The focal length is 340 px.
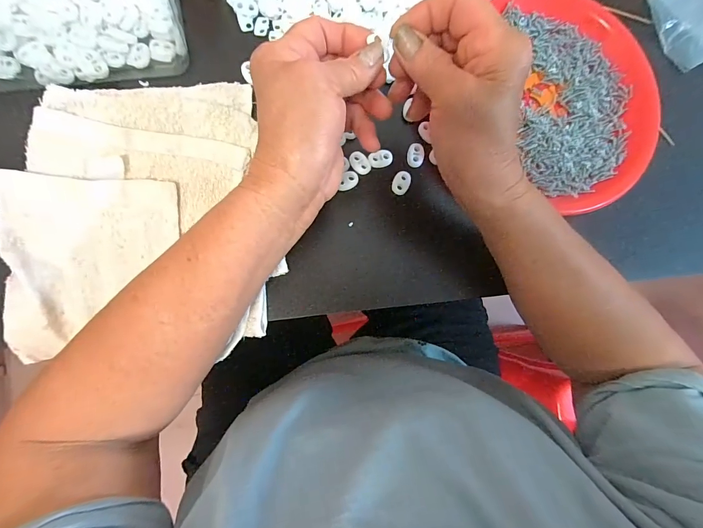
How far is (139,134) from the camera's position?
272 millimetres

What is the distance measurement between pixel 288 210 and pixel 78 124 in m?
0.20

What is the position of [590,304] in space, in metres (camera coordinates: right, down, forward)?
(0.179, 0.031, 0.252)

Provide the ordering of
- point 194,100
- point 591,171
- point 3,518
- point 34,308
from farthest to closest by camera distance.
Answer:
point 591,171, point 194,100, point 34,308, point 3,518

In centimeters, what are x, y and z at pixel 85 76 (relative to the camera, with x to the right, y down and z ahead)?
(-22.4, -15.7, 28.3)

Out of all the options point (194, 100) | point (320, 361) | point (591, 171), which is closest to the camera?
point (194, 100)

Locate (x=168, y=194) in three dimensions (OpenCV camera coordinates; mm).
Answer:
(-144, -54, 264)

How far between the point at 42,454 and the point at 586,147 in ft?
1.59

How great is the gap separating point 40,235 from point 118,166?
0.07m

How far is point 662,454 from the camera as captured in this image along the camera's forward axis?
206mm

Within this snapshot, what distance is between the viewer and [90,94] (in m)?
0.27

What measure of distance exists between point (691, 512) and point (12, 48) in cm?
55.9

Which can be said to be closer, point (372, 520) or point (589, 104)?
point (372, 520)

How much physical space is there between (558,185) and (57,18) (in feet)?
1.52

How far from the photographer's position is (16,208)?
25.2 centimetres

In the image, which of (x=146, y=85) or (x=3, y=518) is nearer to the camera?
(x=3, y=518)

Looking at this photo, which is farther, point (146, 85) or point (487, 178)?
point (146, 85)

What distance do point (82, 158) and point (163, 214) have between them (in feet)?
0.26

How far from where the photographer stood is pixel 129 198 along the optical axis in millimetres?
259

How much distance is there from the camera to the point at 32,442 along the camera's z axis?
0.644ft

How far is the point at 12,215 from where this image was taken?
0.25m

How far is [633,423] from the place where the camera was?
0.742ft

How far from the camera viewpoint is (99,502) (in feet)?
0.61
